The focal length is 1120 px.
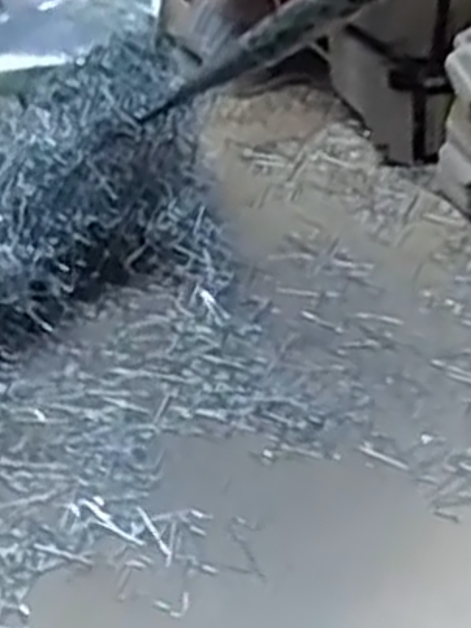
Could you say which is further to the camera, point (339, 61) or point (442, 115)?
point (339, 61)

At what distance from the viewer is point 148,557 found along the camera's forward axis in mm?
542

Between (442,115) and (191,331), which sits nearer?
(191,331)

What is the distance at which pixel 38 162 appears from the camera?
68.0 centimetres

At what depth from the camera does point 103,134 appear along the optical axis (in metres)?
0.701

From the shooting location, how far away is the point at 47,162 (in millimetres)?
683

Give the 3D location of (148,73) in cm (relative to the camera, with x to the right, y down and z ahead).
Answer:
(-5.7, -15.7, 73.7)

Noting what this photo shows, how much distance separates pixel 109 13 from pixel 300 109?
0.192 metres

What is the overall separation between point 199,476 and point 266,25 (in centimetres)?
24.3

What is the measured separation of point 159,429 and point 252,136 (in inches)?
13.59

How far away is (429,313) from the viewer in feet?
2.269

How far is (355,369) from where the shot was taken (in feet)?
2.145

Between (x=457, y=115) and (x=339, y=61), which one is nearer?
(x=457, y=115)

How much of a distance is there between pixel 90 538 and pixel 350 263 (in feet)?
0.907

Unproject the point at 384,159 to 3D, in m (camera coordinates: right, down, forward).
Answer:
(0.109, -0.113, 0.839)

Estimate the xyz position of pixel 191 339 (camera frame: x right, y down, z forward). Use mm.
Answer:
(-27, 16, 679)

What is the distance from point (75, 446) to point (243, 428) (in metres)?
0.093

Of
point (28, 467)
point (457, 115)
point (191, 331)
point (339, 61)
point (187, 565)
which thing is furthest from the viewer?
point (339, 61)

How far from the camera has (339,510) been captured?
1.850ft

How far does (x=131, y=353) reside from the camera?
0.676 meters

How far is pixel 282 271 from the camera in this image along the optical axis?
736mm

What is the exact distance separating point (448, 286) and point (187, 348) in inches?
6.68

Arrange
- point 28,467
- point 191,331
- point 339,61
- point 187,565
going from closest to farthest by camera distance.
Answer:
1. point 187,565
2. point 28,467
3. point 191,331
4. point 339,61
